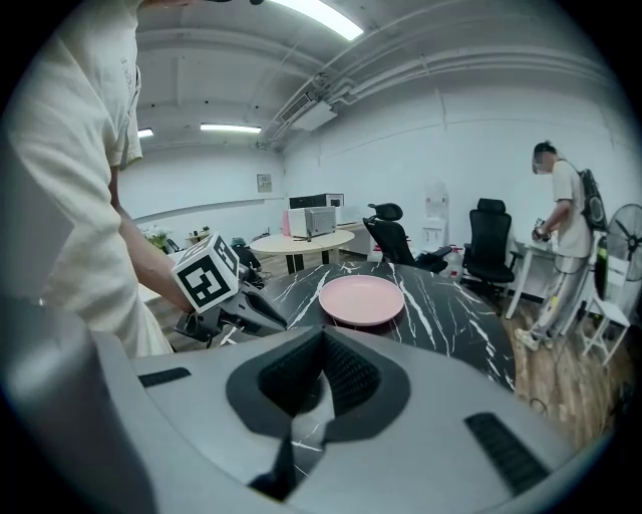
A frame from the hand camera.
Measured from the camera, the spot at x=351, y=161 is 2.5 m away.
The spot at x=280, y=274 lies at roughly 2.4 m from the camera.
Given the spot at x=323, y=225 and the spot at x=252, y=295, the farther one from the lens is the spot at x=323, y=225.
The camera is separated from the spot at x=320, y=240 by 1.2 m.
